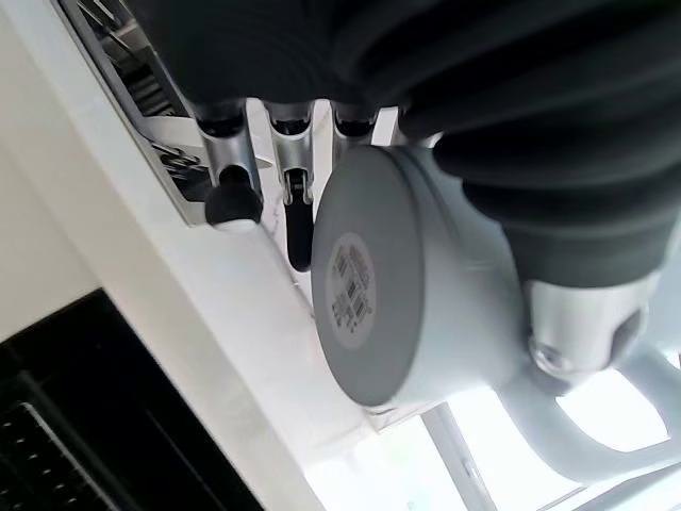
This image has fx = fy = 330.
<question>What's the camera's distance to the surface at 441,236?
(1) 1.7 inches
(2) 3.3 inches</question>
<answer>(2) 3.3 inches</answer>
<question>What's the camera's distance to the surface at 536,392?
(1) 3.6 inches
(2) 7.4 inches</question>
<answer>(1) 3.6 inches</answer>
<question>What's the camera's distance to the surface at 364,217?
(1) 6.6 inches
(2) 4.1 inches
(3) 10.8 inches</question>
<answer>(2) 4.1 inches</answer>
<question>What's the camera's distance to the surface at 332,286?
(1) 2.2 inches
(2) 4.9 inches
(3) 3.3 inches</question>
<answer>(2) 4.9 inches</answer>
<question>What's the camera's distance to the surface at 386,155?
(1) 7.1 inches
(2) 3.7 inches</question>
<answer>(2) 3.7 inches</answer>
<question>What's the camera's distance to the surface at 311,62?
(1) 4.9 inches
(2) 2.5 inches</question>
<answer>(2) 2.5 inches</answer>
